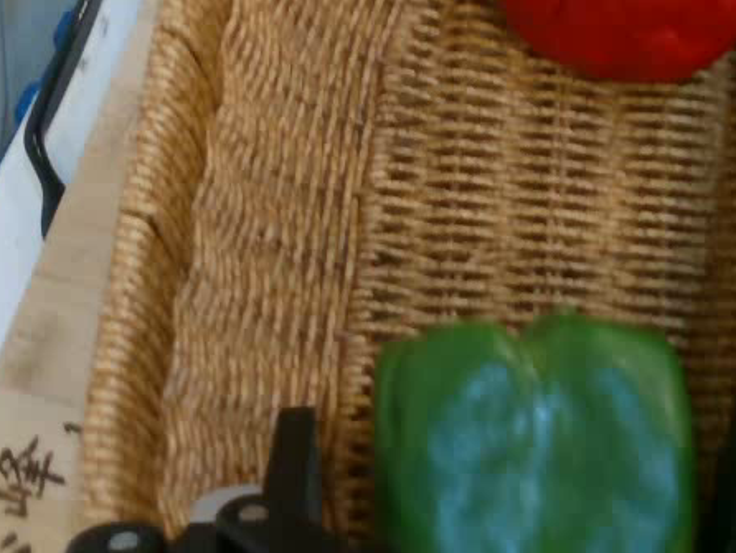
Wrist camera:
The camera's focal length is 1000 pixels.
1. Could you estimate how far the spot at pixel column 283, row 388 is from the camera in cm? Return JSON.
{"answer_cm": 24.8}
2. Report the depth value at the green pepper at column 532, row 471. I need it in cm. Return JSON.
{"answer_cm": 21.9}
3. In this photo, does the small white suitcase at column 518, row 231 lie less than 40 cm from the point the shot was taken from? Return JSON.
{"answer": null}
